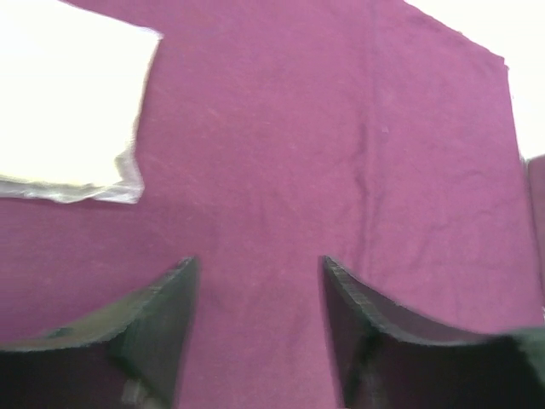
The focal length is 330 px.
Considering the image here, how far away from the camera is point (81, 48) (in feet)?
0.64

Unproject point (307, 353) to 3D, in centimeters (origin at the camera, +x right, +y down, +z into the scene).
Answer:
(2.2, 10.8, 24.4)

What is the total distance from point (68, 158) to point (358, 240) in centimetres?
22.0

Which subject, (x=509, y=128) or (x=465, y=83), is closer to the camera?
(x=465, y=83)

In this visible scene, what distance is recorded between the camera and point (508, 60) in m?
0.50

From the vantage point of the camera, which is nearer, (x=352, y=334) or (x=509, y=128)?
(x=352, y=334)

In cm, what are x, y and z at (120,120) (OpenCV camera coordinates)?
(-9.3, -5.1, 19.5)

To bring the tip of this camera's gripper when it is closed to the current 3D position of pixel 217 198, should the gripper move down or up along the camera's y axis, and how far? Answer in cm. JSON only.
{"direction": "up", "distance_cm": 3.1}

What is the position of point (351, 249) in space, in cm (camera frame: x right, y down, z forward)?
(6.2, 3.6, 28.2)

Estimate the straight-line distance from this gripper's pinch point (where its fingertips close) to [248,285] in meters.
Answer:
0.09

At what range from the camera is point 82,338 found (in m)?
0.07

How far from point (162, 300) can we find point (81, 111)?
14.4 centimetres

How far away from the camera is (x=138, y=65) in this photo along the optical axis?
20.9 centimetres

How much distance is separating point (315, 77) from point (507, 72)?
37.1 cm

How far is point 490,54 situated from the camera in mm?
475

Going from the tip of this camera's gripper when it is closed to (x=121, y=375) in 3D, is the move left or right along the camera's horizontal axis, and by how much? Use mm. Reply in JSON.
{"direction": "left", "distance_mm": 25}

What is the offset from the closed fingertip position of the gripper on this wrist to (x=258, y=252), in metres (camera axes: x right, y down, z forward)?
(-0.006, 0.008, 0.093)

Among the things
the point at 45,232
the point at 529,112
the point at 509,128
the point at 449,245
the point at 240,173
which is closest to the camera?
the point at 45,232

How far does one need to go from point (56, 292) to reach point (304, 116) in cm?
21.8

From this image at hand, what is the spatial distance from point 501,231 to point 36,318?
1.510ft

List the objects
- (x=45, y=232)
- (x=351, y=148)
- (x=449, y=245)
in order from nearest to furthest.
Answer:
1. (x=45, y=232)
2. (x=351, y=148)
3. (x=449, y=245)

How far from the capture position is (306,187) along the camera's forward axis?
0.895ft

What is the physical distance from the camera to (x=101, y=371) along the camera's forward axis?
0.06 metres

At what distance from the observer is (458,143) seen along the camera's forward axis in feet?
1.28

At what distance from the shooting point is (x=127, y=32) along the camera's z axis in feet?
0.70

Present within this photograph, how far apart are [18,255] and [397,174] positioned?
305 millimetres

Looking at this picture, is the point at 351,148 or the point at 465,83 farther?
the point at 465,83
